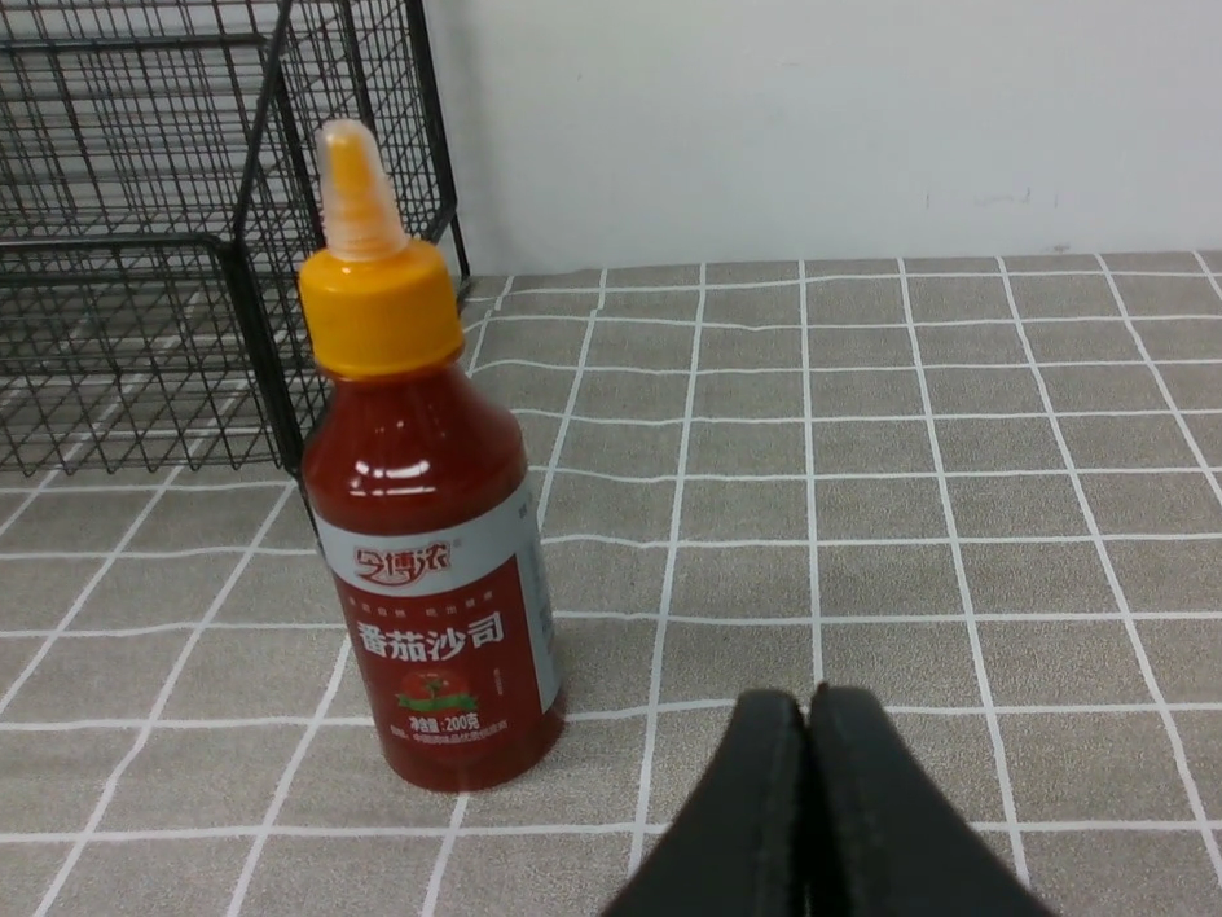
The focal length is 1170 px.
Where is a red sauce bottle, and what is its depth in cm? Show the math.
Location: (417, 491)
Opposite edges: (304, 485), (517, 423)
Apparent size = √((517 - 304)² + (485 - 423)²) = 222 px
True size ≈ 5.1 cm
Distance = focal length · true size / apparent size = 1170 · 5.1 / 222 = 26.9 cm
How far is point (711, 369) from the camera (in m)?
0.511
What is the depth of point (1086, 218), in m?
0.584
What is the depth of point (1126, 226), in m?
0.587
